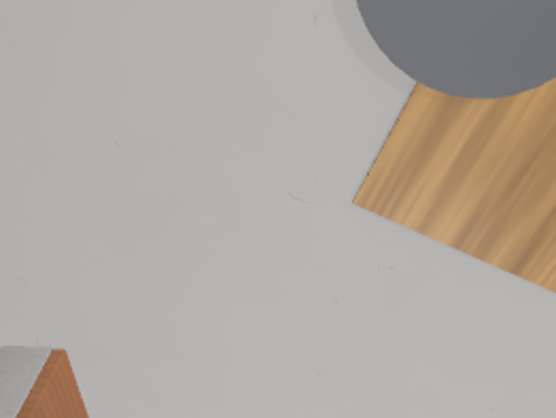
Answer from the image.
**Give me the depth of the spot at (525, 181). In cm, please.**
30.5 centimetres or so.

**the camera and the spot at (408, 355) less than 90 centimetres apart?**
Yes

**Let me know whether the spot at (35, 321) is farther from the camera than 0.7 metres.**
No

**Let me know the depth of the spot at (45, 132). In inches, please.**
13.0 inches or so.

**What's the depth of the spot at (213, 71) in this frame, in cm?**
It's about 30.5 centimetres away.

